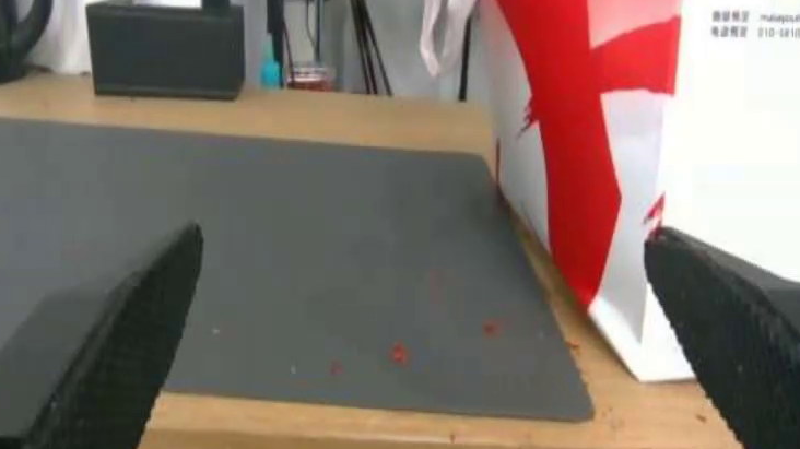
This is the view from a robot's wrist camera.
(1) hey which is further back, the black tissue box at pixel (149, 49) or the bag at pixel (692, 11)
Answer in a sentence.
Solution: Of the black tissue box at pixel (149, 49) and the bag at pixel (692, 11), the one farther from the camera is the black tissue box.
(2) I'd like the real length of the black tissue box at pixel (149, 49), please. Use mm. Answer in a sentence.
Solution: The longest measurement of the black tissue box at pixel (149, 49) is around 211 mm.
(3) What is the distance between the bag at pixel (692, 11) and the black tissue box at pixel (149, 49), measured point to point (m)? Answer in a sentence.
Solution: distance from the bag at pixel (692, 11) to the black tissue box at pixel (149, 49) is roughly 0.704 m
